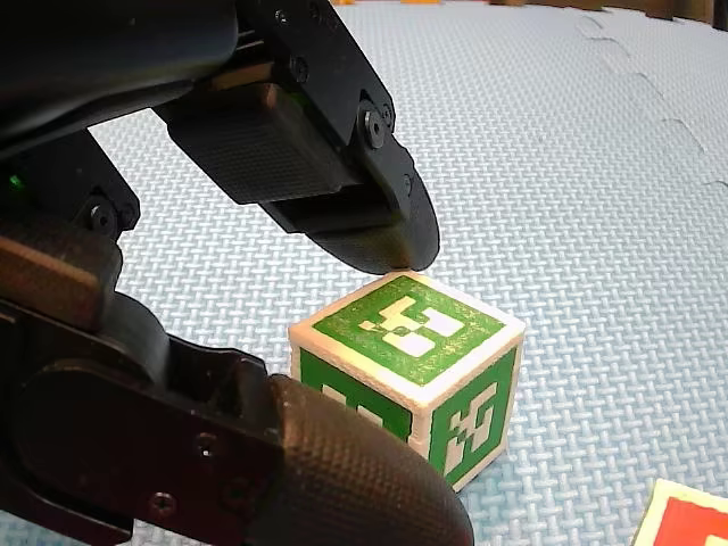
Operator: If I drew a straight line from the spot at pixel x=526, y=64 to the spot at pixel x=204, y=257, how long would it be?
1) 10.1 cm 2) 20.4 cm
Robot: 2
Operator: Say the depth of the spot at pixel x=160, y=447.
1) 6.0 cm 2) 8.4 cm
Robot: 2
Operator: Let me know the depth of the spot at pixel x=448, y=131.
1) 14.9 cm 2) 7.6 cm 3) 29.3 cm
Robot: 3
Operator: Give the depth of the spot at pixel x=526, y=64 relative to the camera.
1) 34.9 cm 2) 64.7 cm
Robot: 1
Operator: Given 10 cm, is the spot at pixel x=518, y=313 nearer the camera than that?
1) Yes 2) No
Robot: 2
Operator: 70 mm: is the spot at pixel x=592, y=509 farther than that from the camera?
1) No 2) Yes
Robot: 2
